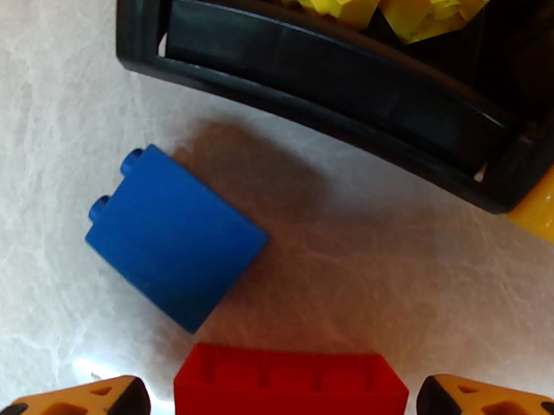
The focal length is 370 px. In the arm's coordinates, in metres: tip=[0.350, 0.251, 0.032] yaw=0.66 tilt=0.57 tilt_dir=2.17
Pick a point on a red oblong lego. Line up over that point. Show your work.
Red oblong lego: at (291, 401)
Going straight down, the gripper lands at: (283, 390)
Offset right in the picture ≈ 0.002 m
Offset up in the picture ≈ -0.001 m
Picture right, in the arm's axes = (cos(yaw), sin(yaw)) = (cos(0.66), sin(0.66)) = (0.790, 0.613)
Picture up, in the arm's axes = (-sin(yaw), cos(yaw)) = (-0.613, 0.790)
Move = offset right * picture right + offset up * picture up = 0.002 * (0.790, 0.613) + (-0.001) * (-0.613, 0.790) = (0.002, 0.000) m
Goal = tip + move = (0.350, 0.251) + (0.002, 0.000) = (0.352, 0.251) m
Length of the move = sqrt(0.002^2 + 0.000^2) = 0.002 m
Lined up to begin with (within 0.02 m)? 0.002 < 0.02, so yes
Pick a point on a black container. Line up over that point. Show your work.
Black container: at (314, 71)
Going straight down, the gripper lands at: (283, 390)
Offset right in the picture ≈ 0.007 m
Offset up in the picture ≈ 0.079 m
Picture right, in the arm's axes = (cos(yaw), sin(yaw)) = (cos(0.66), sin(0.66)) = (0.790, 0.613)
Picture up, in the arm's axes = (-sin(yaw), cos(yaw)) = (-0.613, 0.790)
Move = offset right * picture right + offset up * picture up = 0.007 * (0.790, 0.613) + 0.079 * (-0.613, 0.790) = (-0.043, 0.067) m
Goal = tip + move = (0.350, 0.251) + (-0.043, 0.067) = (0.307, 0.318) m
Length of the move = sqrt((-0.043)^2 + 0.067^2) = 0.080 m
Lined up to begin with (within 0.02 m)? 0.080 >= 0.02, so no
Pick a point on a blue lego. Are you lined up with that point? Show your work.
Blue lego: at (172, 234)
Going straight down, the gripper lands at: (283, 390)
Offset right in the picture ≈ -0.027 m
Offset up in the picture ≈ 0.042 m
Picture right, in the arm's axes = (cos(yaw), sin(yaw)) = (cos(0.66), sin(0.66)) = (0.790, 0.613)
Picture up, in the arm's axes = (-sin(yaw), cos(yaw)) = (-0.613, 0.790)
Move = offset right * picture right + offset up * picture up = -0.027 * (0.790, 0.613) + 0.042 * (-0.613, 0.790) = (-0.047, 0.017) m
Goal = tip + move = (0.350, 0.251) + (-0.047, 0.017) = (0.303, 0.268) m
Length of the move = sqrt((-0.047)^2 + 0.017^2) = 0.050 m
Lined up (within 0.02 m)? 0.050 >= 0.02, so no
